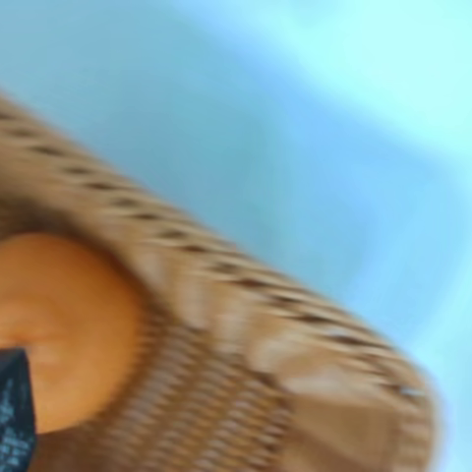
**Question:** Along the approach axis only, how far from the fingertips to the basket at pixel x=261, y=378 (inches)?
**Answer:** Approximately 5.4 in.

**Question:** How far left/right must the TCP travel to sit in line with the basket at pixel x=261, y=378 (inches)?
**Answer:** Roughly 0.3 in to the right for the basket at pixel x=261, y=378.

